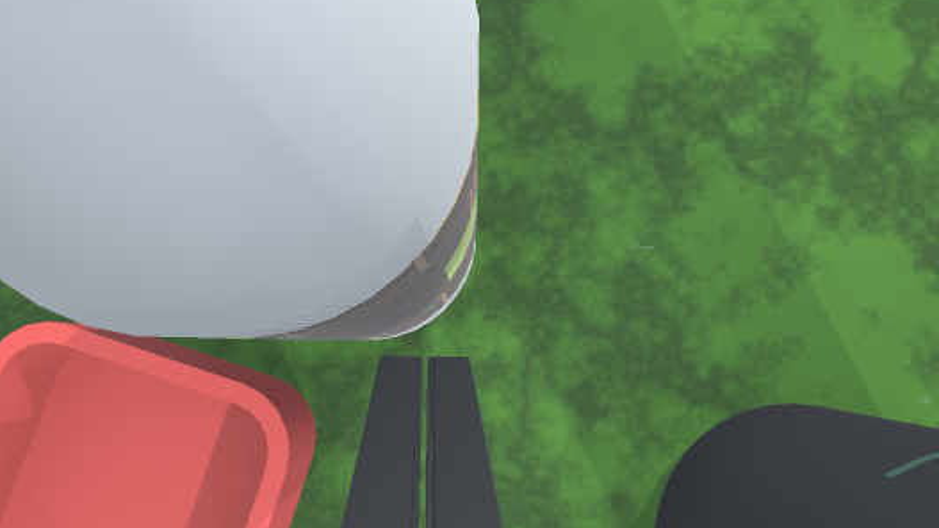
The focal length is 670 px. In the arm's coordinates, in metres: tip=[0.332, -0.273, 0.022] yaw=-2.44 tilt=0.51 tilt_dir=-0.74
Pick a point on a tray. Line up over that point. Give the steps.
Tray: at (104, 516)
Spot straight below the gripper: (441, 374)
Error right in the picture ≈ -0.081 m
Error up in the picture ≈ -0.035 m
Picture right, in the arm's axes = (cos(yaw), sin(yaw)) = (cos(-2.44), sin(-2.44)) = (-0.764, -0.645)
Picture up, in the arm's axes = (-sin(yaw), cos(yaw)) = (0.645, -0.764)
Move = error right × picture right + error up × picture up = -0.081 × (-0.764, -0.645) + (-0.035) × (0.645, -0.764) = (0.039, 0.079) m
Goal = tip + move = (0.332, -0.273) + (0.039, 0.079) = (0.371, -0.194) m
Length of the move = √(0.039² + 0.079²) = 0.088 m
Lined up before the move (within 0.02 m)? 0.088 ≥ 0.02, so no
